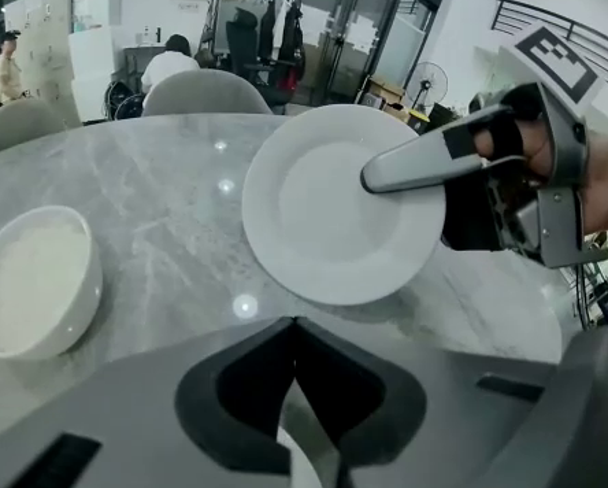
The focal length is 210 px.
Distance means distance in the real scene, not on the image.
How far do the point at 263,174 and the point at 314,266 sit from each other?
8.0 centimetres

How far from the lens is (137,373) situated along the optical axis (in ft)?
0.332

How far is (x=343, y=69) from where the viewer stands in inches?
99.78

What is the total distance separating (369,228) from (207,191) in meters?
0.163

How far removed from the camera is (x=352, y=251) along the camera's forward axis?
13.9 centimetres

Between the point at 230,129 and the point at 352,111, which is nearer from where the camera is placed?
the point at 352,111

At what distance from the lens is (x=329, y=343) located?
0.083m

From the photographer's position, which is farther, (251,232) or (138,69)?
(138,69)

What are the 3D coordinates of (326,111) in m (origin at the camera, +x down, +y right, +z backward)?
(-0.100, 0.019, -0.137)

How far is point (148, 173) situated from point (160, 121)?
0.528ft

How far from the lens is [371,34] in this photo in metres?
2.188

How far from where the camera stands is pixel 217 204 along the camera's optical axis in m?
0.188

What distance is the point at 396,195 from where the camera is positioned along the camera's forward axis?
0.129 metres

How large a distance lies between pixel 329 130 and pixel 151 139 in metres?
0.263

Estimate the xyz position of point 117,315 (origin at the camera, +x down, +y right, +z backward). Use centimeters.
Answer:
(5.3, -12.3, -10.6)

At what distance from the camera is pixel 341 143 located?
0.139m

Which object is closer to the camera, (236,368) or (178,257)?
(236,368)
